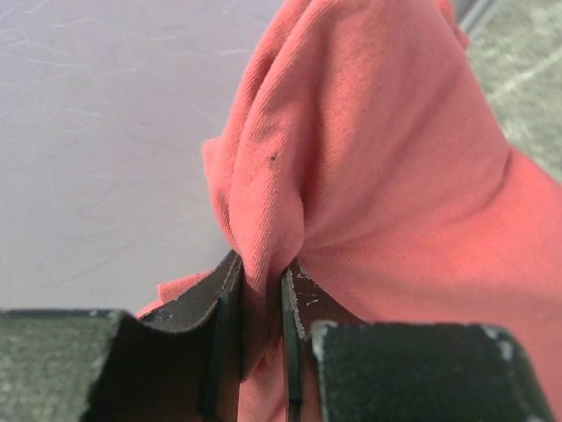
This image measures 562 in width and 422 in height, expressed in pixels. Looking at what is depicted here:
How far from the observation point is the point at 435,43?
13.5cm

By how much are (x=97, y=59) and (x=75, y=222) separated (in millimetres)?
122

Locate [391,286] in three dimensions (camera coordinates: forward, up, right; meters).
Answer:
(0.156, -0.033, 0.051)

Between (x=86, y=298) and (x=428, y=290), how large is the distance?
28.6 cm

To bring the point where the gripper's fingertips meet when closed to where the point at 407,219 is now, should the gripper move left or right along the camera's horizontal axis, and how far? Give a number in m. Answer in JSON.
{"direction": "right", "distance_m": 0.064}

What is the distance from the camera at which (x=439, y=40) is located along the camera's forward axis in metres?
0.136

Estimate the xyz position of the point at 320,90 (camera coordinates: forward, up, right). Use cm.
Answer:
(11.7, 4.2, 1.4)

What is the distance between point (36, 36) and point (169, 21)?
0.246 ft

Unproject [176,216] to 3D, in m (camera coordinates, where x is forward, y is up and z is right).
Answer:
(0.309, -0.003, -0.092)

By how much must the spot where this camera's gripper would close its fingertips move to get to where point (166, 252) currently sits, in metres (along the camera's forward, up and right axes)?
(0.176, -0.020, -0.102)

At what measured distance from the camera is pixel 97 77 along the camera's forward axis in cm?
21.5

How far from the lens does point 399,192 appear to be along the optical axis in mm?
151

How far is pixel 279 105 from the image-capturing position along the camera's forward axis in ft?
0.351

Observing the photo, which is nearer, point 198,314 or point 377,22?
point 198,314

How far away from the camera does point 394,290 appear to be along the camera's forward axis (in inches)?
6.19

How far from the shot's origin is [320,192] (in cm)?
12.5

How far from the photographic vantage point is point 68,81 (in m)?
0.208

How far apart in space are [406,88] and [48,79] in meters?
0.201

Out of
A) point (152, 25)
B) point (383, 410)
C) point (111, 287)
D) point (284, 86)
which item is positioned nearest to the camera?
point (383, 410)

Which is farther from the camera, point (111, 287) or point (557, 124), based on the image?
point (111, 287)

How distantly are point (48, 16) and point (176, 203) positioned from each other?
0.156 meters

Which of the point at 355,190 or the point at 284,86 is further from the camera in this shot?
the point at 355,190

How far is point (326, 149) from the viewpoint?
12.2 cm

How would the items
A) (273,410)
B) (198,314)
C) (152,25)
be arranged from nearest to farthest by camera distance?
(198,314) → (273,410) → (152,25)

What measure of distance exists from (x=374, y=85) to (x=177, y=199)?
0.717 ft

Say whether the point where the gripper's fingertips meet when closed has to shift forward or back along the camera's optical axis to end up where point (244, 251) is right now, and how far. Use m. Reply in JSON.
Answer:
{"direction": "back", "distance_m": 0.040}

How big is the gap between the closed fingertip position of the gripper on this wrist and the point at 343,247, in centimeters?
3.4
